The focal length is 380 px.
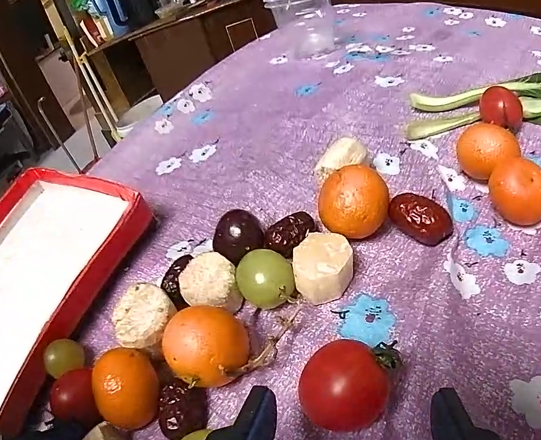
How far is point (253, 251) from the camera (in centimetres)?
17.5

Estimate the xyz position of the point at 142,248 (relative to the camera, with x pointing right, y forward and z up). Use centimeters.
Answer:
(-8.5, 24.5, -1.5)

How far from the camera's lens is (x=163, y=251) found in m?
0.232

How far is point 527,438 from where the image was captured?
94 mm

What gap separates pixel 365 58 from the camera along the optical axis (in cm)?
36.3

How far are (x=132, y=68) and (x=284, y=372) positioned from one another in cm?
216.5

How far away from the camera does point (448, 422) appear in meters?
0.084

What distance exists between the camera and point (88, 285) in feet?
0.679

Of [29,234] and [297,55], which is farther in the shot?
[297,55]

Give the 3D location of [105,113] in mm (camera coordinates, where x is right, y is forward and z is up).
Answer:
(-959, 1991, 638)

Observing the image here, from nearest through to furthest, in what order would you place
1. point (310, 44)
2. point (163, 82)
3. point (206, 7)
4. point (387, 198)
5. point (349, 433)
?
point (349, 433)
point (387, 198)
point (310, 44)
point (206, 7)
point (163, 82)

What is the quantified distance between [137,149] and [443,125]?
27.3 centimetres

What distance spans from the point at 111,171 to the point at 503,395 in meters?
0.360

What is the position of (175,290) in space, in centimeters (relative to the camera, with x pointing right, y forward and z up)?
(-4.8, 18.5, -3.3)

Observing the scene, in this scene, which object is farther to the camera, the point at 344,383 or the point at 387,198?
the point at 387,198

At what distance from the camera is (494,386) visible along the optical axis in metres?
0.113

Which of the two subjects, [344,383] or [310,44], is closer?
[344,383]

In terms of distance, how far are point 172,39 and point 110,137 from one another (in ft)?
3.336

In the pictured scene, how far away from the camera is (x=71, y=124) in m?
3.376

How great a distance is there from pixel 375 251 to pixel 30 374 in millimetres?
202

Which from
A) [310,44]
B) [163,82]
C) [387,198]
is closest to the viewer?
[387,198]

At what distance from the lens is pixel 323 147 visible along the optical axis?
0.257 metres

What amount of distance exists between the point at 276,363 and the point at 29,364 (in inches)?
5.66
